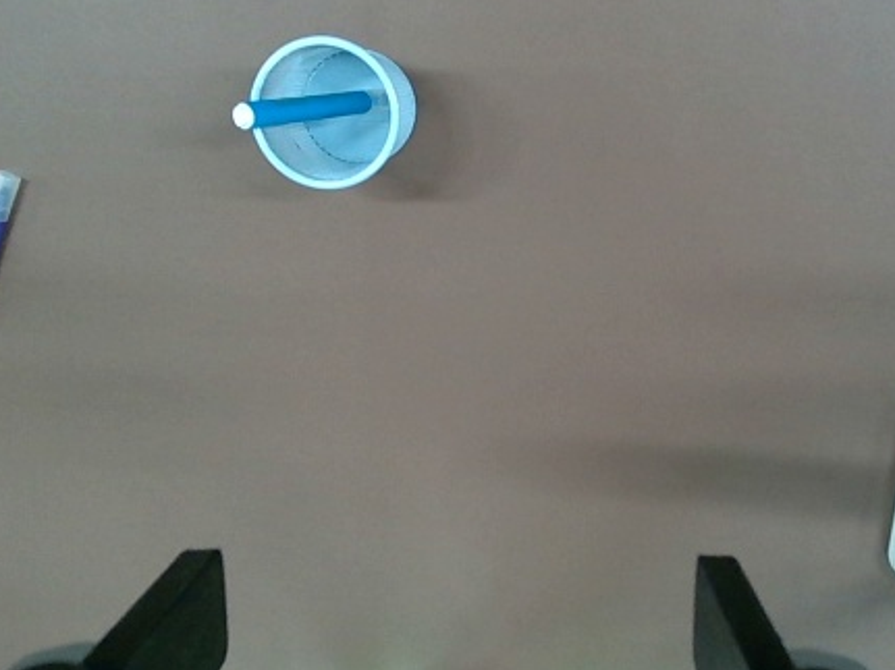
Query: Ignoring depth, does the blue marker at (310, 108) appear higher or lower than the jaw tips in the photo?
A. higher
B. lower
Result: A.
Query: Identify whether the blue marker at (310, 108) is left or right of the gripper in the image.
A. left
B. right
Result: A.
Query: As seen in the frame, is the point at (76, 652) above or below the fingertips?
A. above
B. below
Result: B.
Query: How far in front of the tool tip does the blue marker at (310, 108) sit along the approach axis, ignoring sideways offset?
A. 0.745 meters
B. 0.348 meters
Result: B.
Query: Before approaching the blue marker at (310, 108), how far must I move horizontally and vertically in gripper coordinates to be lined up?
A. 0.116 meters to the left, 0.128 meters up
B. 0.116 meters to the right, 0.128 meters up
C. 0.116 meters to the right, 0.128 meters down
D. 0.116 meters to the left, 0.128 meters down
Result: A.
